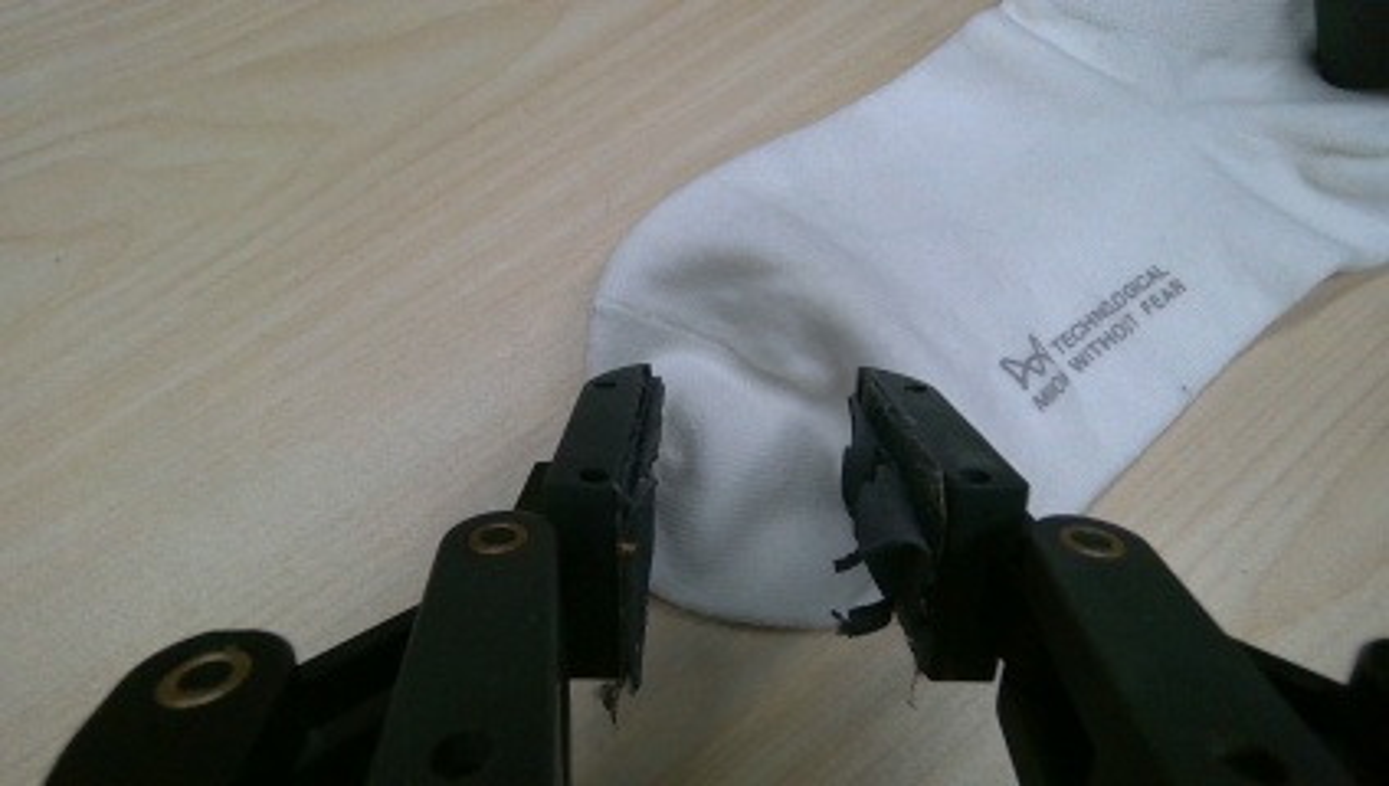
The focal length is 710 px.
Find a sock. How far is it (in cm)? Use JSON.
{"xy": [1033, 234], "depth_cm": 12.3}
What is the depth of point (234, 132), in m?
0.136
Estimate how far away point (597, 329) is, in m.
0.115
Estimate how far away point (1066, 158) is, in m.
0.138
